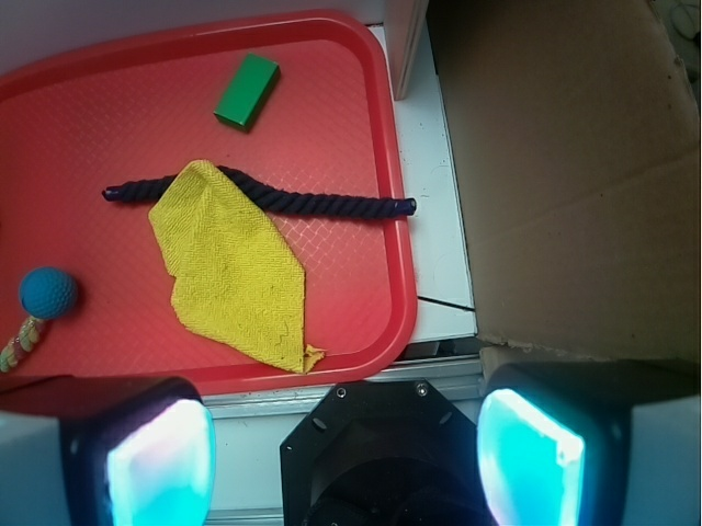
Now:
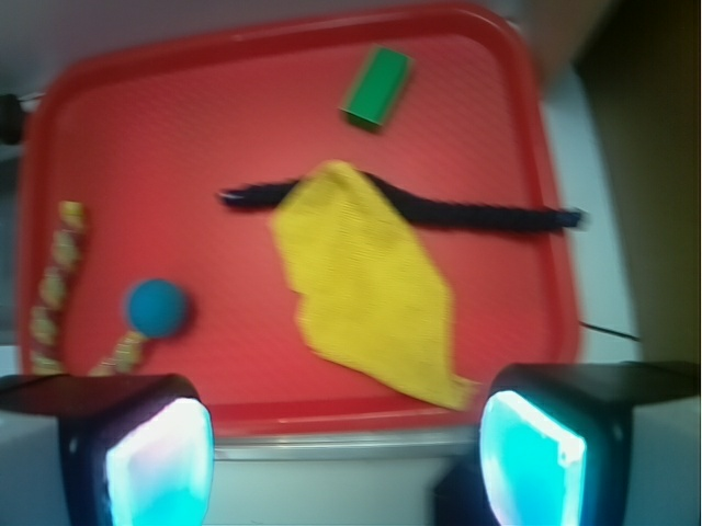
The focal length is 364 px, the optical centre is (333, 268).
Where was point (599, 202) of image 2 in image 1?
[446, 188]
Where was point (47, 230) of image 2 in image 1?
out of view
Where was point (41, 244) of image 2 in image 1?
out of view
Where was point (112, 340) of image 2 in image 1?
[18, 320]
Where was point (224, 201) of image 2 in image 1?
[111, 196]
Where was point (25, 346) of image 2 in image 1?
out of view
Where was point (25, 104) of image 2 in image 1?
out of view
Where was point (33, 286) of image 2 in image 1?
out of view
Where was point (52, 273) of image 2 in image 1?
out of view
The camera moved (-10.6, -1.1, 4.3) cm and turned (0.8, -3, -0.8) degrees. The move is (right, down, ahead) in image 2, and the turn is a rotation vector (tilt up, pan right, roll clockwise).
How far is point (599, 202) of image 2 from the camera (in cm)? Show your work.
Match in image 1: (446, 188)
Lens distortion: too large to triangulate
Depth by eye ~ 30.6 cm
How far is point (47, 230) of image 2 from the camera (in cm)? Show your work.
Match in image 1: out of view, so can't triangulate
Depth by eye ~ 33.6 cm
